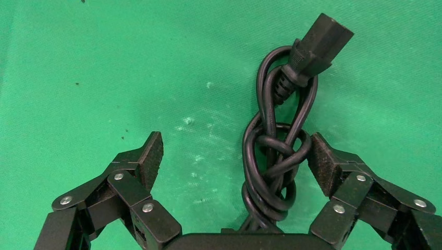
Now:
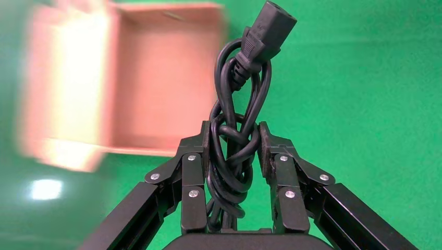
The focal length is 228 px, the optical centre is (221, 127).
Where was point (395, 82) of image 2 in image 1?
out of view
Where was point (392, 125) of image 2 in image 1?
out of view
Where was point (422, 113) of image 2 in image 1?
out of view
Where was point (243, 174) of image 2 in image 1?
on the gripper
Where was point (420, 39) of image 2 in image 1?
out of view
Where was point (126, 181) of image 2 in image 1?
out of view
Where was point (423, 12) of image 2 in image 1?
out of view
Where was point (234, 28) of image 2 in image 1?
out of view
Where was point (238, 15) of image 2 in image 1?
out of view
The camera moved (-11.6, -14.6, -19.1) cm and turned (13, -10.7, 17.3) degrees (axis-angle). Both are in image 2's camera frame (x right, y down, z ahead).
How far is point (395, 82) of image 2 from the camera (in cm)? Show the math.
Same point in image 1: out of view, so can't triangulate
Depth by eye ~ 34.5 cm
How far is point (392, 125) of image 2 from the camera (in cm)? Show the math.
Same point in image 1: out of view, so can't triangulate
Depth by eye ~ 34.5 cm
